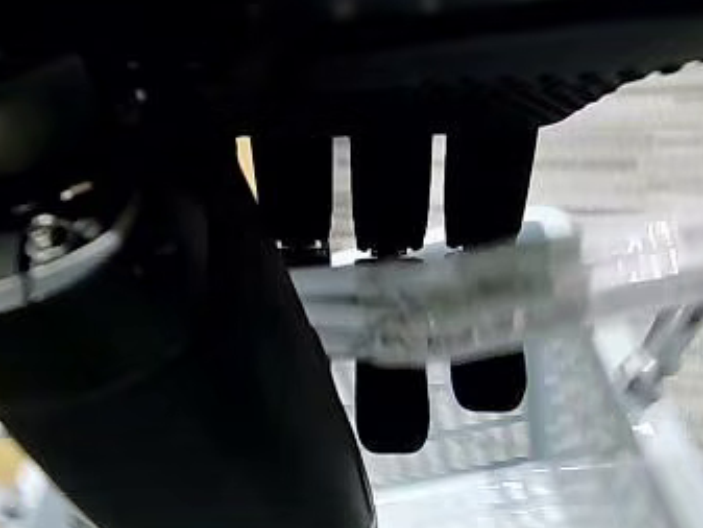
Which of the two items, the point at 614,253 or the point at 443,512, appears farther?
the point at 443,512

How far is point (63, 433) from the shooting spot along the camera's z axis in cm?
6.1

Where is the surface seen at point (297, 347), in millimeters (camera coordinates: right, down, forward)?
(-6, 9, 68)

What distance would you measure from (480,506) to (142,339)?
428mm

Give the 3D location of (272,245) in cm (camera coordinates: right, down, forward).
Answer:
(-0.8, -0.2, 6.8)

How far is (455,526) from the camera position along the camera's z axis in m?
0.430

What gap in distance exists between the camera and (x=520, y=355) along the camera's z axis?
11.8 cm

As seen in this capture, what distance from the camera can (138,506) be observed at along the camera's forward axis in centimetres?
6.8

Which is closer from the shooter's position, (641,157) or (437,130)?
(437,130)

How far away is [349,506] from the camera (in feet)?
0.256

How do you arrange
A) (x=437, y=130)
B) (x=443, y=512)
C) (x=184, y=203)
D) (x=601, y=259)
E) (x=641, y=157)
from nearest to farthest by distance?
(x=184, y=203) → (x=437, y=130) → (x=601, y=259) → (x=443, y=512) → (x=641, y=157)

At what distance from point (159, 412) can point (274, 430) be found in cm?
1.3

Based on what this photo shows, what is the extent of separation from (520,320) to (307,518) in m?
0.044

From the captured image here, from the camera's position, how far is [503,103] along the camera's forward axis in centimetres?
7.0

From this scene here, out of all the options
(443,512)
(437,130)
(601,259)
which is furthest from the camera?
(443,512)

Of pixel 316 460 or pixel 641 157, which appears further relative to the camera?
pixel 641 157

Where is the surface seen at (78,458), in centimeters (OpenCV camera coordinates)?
(-2.8, 2.0, 6.3)

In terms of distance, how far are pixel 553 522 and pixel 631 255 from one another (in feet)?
1.109

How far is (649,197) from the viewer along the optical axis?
1.036 meters

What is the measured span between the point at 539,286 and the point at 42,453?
7.1 centimetres

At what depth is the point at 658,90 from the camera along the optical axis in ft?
4.143

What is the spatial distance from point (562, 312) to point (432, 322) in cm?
2.0

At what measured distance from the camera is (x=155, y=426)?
61 millimetres
